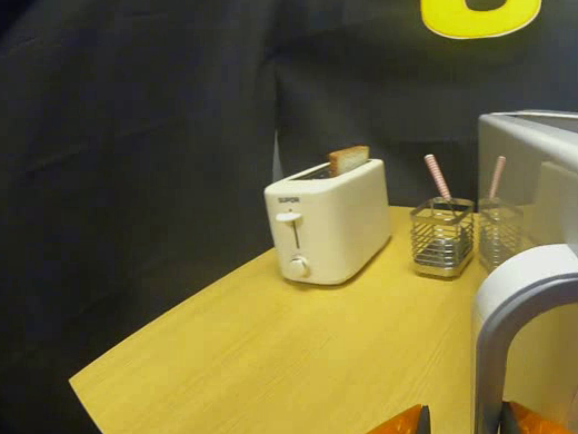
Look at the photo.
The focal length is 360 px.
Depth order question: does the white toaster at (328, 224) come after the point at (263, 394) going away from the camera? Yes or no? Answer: Yes
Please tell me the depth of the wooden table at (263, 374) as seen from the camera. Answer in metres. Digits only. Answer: 0.365
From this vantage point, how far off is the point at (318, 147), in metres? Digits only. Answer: 0.959
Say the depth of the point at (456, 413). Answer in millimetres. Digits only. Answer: 236
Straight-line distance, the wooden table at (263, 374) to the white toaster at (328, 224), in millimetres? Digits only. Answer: 226
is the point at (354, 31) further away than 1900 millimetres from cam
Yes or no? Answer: No
